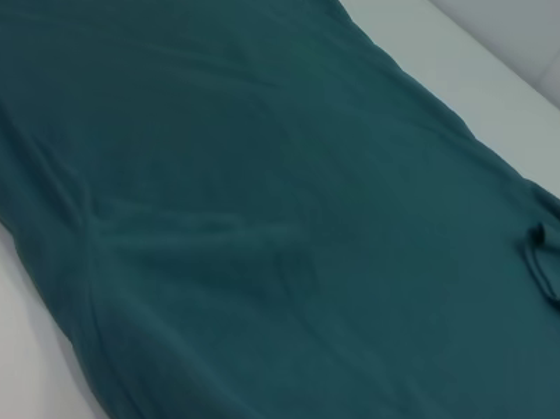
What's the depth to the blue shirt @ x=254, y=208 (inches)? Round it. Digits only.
17
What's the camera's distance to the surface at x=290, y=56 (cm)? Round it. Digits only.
67
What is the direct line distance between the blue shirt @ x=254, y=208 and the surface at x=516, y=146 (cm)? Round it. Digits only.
45
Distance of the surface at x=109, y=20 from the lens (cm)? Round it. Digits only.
54
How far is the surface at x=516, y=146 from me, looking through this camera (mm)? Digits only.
809
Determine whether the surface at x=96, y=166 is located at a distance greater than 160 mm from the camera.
yes
